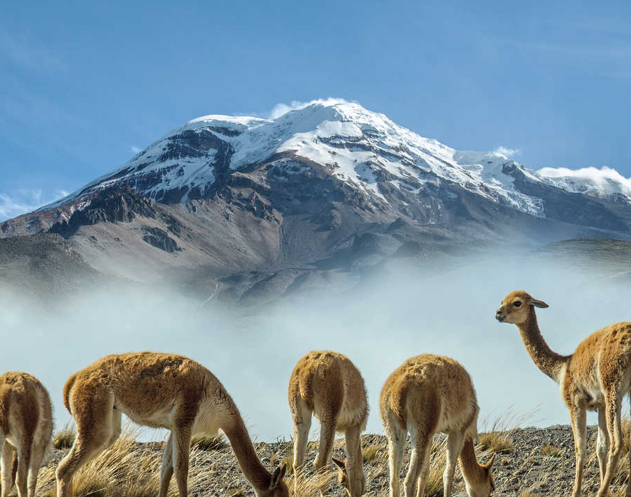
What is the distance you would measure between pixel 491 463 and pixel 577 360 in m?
2.09

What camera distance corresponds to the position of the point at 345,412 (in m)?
8.82

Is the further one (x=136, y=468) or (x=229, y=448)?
(x=229, y=448)

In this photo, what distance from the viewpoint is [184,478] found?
7284mm

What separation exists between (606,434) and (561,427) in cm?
571

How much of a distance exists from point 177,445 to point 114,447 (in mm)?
4400

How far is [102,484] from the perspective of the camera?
936cm

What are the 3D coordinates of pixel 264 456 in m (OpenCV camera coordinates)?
(-0.95, 3.87, 12.84)

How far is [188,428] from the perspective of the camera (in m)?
7.36

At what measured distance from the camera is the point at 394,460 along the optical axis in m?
6.87

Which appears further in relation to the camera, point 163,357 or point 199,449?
point 199,449

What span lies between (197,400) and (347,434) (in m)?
2.48

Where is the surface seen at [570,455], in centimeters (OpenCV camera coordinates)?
(428, 348, 1143)

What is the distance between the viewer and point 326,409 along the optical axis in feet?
28.3

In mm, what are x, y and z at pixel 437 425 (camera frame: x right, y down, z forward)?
(1229, 1794, 6921)

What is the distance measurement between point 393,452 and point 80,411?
3.25 metres

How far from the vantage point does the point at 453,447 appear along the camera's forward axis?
23.9ft

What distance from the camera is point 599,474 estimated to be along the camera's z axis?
391 inches

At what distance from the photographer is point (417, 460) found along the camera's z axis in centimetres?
672

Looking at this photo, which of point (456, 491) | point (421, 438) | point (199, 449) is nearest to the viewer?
point (421, 438)

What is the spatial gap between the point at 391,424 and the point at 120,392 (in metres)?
2.83

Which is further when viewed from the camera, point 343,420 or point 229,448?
point 229,448

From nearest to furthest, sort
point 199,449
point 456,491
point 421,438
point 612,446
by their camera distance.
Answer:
1. point 421,438
2. point 612,446
3. point 456,491
4. point 199,449
